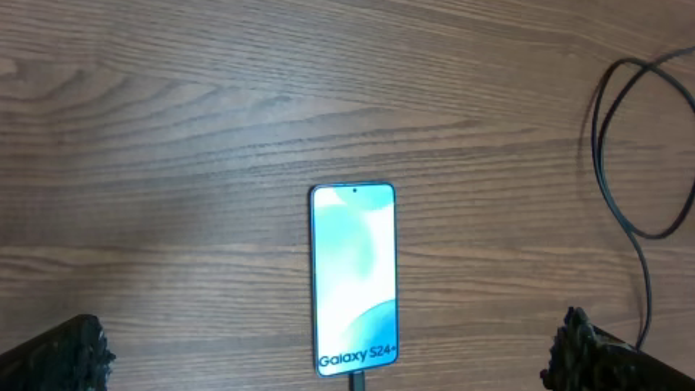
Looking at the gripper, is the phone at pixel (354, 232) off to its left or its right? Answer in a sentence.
To reach the phone at pixel (354, 232), the hand has to go right.
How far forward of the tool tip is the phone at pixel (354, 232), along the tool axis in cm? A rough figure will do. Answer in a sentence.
For the fingertips to be even with the phone at pixel (354, 232), the arm must advance 26 centimetres.
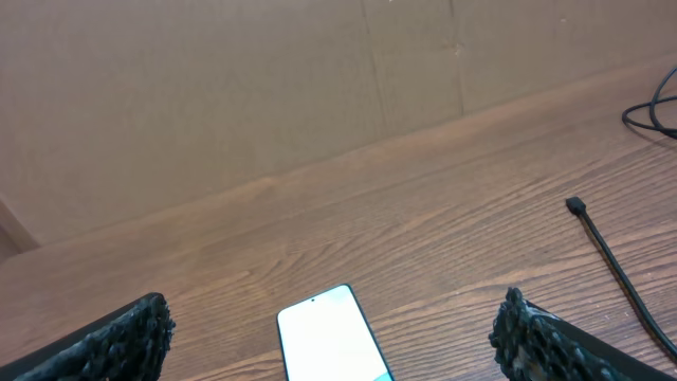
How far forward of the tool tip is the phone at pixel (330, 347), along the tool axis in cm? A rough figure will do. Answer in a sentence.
For the fingertips to be even with the phone at pixel (330, 347), the arm must advance 12 centimetres.
